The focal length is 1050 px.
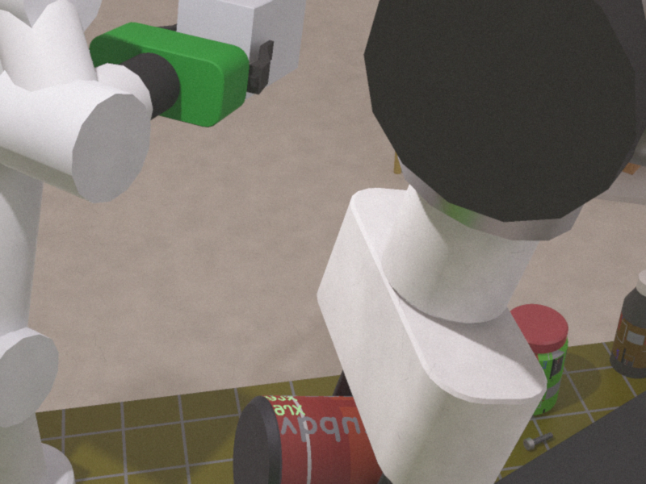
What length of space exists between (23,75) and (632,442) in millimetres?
649

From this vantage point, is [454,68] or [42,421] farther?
[42,421]

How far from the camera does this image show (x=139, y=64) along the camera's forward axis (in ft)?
2.613

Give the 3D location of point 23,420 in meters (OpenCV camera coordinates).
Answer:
(-0.237, 0.141, 0.831)

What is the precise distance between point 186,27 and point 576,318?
139.5 cm

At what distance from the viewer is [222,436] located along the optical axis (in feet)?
3.314

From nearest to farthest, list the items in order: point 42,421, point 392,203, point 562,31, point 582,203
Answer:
point 562,31, point 582,203, point 392,203, point 42,421

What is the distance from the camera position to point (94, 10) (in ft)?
2.435

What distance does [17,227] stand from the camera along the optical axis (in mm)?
770

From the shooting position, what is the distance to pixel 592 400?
1057mm

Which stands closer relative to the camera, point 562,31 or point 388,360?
point 562,31

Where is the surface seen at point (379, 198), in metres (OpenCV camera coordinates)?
(0.028, -0.021, 0.518)

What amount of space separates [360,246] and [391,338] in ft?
0.182

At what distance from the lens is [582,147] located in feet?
1.175

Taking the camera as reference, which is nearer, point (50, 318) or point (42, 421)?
point (42, 421)

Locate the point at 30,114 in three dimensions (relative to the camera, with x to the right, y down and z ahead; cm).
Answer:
(-19.2, -8.4, 69.0)

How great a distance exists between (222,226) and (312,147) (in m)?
0.403

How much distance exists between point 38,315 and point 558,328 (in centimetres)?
137.6

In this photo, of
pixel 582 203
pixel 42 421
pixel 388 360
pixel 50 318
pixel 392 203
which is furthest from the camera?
pixel 50 318

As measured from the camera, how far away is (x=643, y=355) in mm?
1064

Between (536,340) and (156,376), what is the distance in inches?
44.70

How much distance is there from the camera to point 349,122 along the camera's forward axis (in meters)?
2.762

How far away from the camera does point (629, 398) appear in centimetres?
106.0
